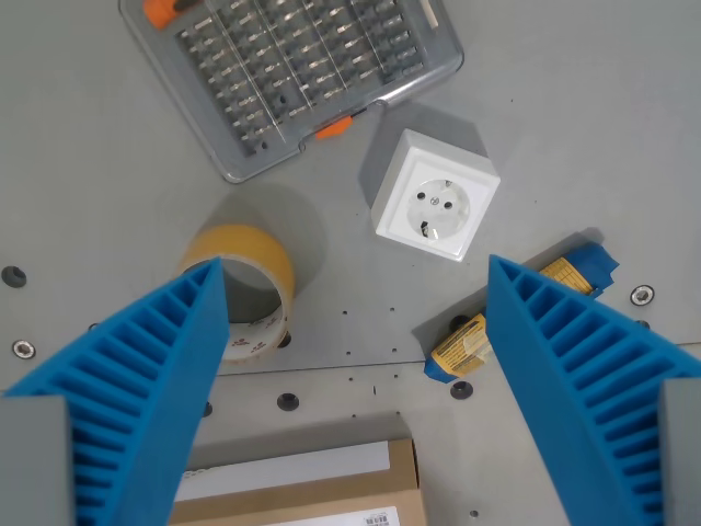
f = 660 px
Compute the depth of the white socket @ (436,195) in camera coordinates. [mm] 428 mm, roughly.
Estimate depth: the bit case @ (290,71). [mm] It's about 409 mm away.
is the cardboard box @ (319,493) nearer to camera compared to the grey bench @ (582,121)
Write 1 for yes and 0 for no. 0
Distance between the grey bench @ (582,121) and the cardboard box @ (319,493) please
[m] I'd say 0.331 m.
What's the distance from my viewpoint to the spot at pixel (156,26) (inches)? The spot at pixel (156,26) sits about 15.7 in away.
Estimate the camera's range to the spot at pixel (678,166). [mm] Somewhere near 456 mm.
